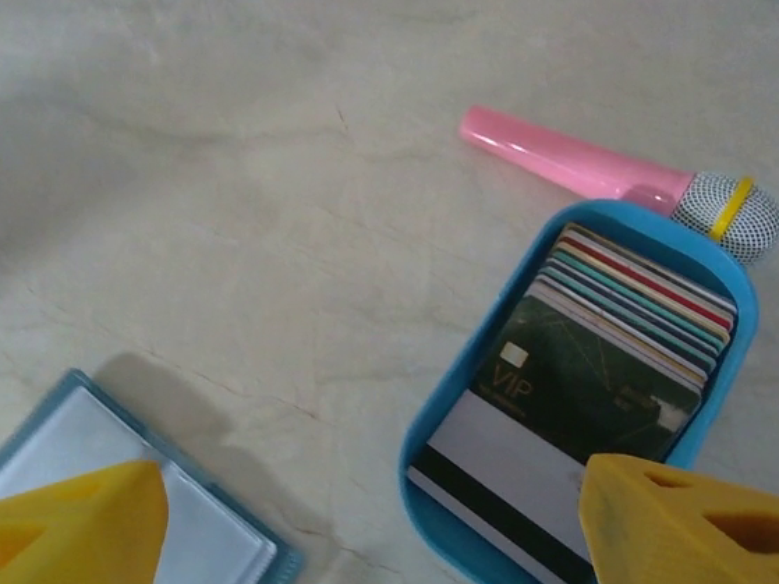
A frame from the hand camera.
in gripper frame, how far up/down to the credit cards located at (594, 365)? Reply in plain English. The gripper should go 2.7 inches down.
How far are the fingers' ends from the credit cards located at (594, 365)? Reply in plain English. 7.3 inches in a straight line.
